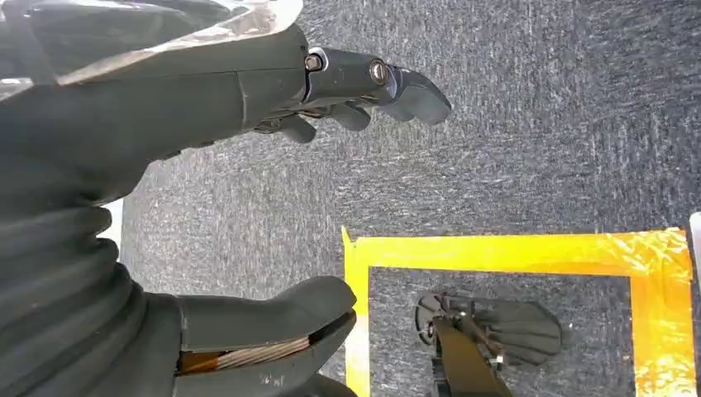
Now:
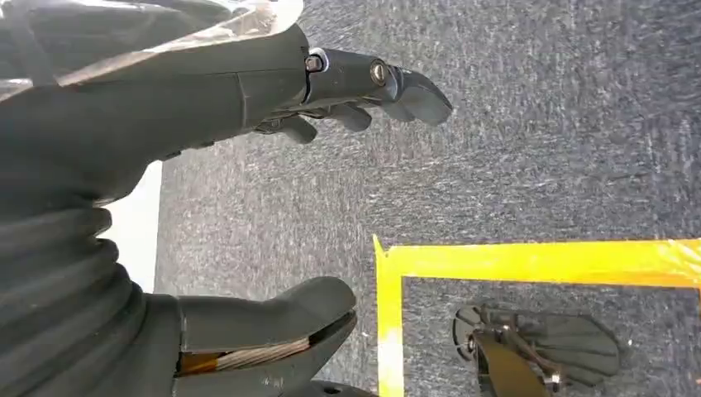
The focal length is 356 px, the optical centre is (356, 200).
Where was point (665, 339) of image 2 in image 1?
[599, 322]
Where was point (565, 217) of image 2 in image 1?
[519, 211]
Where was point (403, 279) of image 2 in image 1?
[370, 268]
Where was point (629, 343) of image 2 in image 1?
[570, 326]
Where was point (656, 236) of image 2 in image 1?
[596, 230]
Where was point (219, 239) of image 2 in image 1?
[188, 229]
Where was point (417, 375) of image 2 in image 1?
[382, 359]
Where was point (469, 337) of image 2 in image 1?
[429, 324]
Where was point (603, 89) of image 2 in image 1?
[555, 93]
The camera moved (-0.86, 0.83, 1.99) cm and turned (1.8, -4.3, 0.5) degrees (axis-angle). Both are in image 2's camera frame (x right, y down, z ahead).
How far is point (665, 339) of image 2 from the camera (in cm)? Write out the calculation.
Match in image 1: (599, 322)
Lens distortion: small
Without the rotation = (599, 322) rotated by (-1.8, 4.3, -0.5) degrees = (645, 340)
Shift in x = 645 - 665 = -20 px
Pixels from centre = 645 - 356 = 289 px
Depth = (focal length * move right - pixels from centre * move ahead) / shift = (356 * (-0.86) - 289 * 1.99) / (-20) = (-306.16 - 575.11) / (-20) = -881.27 / (-20) = 44.1 cm
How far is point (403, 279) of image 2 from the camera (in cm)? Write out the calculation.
Match in image 1: (370, 268)
Lens distortion: small
Without the rotation = (370, 268) rotated by (-1.8, 4.3, -0.5) degrees = (398, 280)
Shift in x = 398 - 403 = -5 px, too small to triangulate
Depth ~ 69.4 cm
